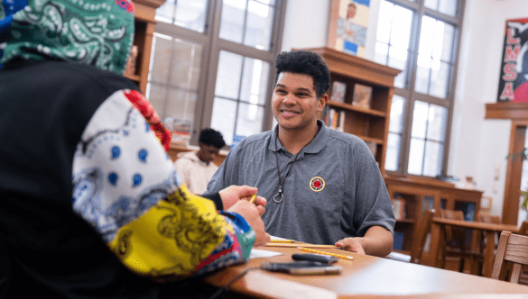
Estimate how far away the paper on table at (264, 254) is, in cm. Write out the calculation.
Edge pixels: (249, 256), (282, 253)
True size ≈ 7.8 cm
Apparent size = √((282 − 249)² + (256 − 253)²) = 33 px
Focal length ≈ 520 px
Depth = focal length × true size / apparent size = 520 × 7.8 / 33 = 122.9 cm
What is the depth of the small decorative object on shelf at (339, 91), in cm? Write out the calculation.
Edge pixels: (339, 81), (337, 102)
True size ≈ 23.4 cm
Apparent size = √((339 − 337)² + (102 − 81)²) = 21 px
Depth = focal length × true size / apparent size = 520 × 23.4 / 21 = 579.4 cm
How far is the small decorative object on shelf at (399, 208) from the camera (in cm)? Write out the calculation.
Edge pixels: (398, 196), (399, 219)
True size ≈ 29.9 cm
Apparent size = √((399 − 398)² + (219 − 196)²) = 23 px
Depth = focal length × true size / apparent size = 520 × 29.9 / 23 = 676.0 cm
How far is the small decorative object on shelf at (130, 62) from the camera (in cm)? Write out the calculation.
Edge pixels: (133, 45), (128, 77)
True size ≈ 26.8 cm
Apparent size = √((133 − 128)² + (77 − 45)²) = 32 px
Depth = focal length × true size / apparent size = 520 × 26.8 / 32 = 435.5 cm
